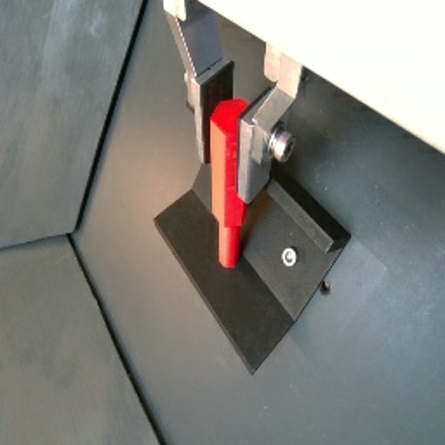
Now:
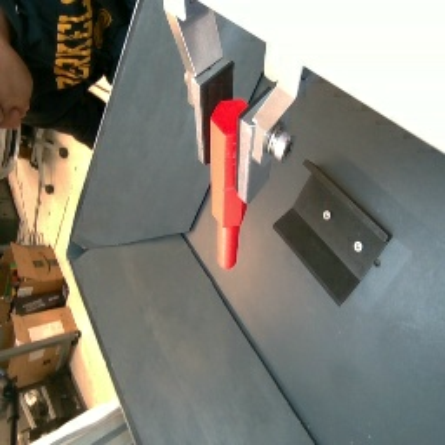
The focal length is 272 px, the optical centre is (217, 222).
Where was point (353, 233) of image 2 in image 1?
[281, 235]
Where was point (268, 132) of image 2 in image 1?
moved
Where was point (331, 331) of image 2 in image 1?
[252, 402]
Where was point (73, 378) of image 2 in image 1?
hidden
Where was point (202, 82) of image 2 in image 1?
moved
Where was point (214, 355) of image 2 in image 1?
[85, 428]
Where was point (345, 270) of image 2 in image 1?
[268, 300]
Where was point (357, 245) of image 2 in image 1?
[287, 256]
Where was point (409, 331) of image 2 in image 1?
[383, 423]
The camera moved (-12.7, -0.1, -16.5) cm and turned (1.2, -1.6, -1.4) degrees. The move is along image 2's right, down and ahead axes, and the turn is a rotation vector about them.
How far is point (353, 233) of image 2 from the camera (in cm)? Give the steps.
Match in image 1: (281, 235)
Lens distortion: small
Without the rotation = (281, 235) rotated by (-1.2, 1.6, 1.4) degrees = (289, 242)
Disparity in x = 289 - 353 = -64 px
Pixels from centre = 289 - 217 = 72 px
Depth = (focal length · move right - pixels from centre · move ahead) / disparity = (272 · (-12.7) - 72 · (-16.5)) / (-64) = (-3454.4 - (-1188)) / (-64) = -2266.4 / (-64) = 35.4 cm
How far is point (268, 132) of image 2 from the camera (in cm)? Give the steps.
Match in image 1: it moved, so can't triangulate
Estimated depth ≈ 10.4 cm
